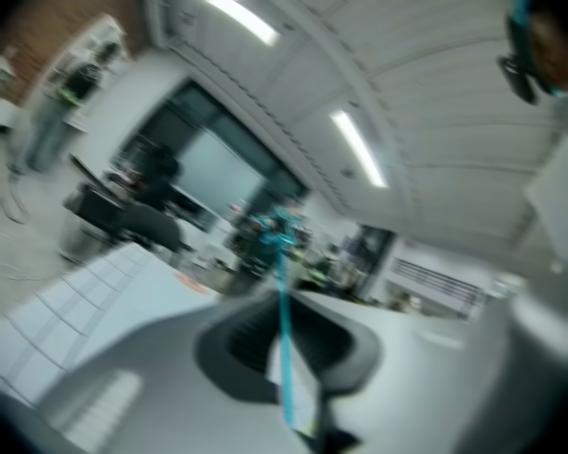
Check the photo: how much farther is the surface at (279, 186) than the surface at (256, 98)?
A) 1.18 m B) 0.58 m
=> A
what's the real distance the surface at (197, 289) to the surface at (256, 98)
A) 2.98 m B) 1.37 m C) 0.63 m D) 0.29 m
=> A
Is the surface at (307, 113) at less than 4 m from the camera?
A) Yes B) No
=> A
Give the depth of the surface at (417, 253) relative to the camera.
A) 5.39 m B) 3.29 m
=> A
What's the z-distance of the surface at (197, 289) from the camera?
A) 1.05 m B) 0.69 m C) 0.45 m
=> C
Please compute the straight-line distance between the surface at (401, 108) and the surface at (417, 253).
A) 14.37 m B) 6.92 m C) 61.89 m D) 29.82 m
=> B
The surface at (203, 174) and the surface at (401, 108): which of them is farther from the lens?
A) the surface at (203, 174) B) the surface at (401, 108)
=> A
